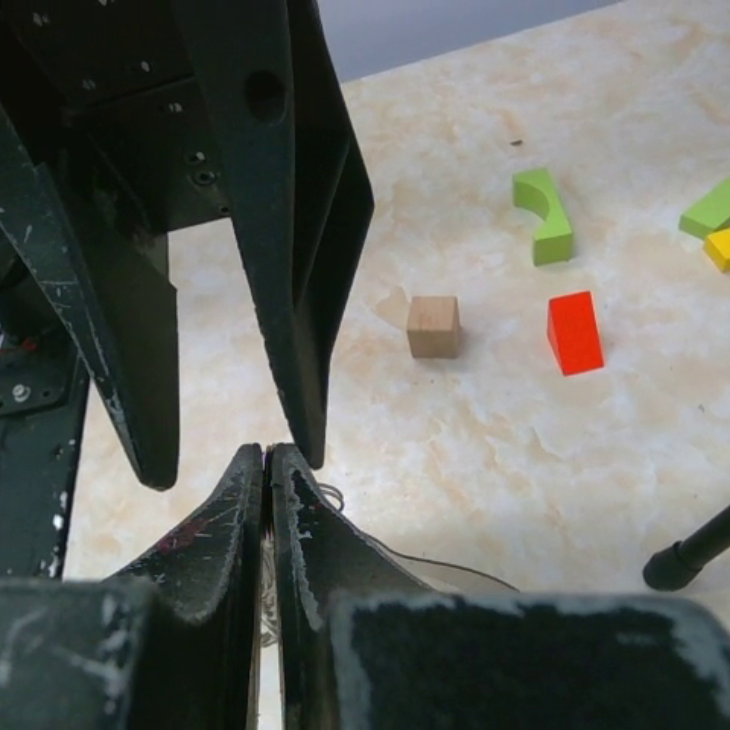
**Question:** Which way would a fan aimed from the curved green block located at (546, 213) at the flat green block located at (721, 206) push the air, left or right as seen by the camera?
A) left
B) right
**Answer:** B

**Question:** Nudge the flat green block located at (721, 206) a little rightward in the picture: are the red block located at (574, 333) and the flat green block located at (721, 206) then further apart or closer together?
A) further apart
B) closer together
**Answer:** A

**Question:** Is it false or true that the wooden cube located at (432, 326) lies on the side of the red block located at (574, 333) opposite the left?
A) false
B) true
**Answer:** A

**Question:** Which way, right or left, should the curved green block located at (546, 213) be pushed, as seen from the camera, to bring it to the middle of the picture?
A) right
B) left
**Answer:** B

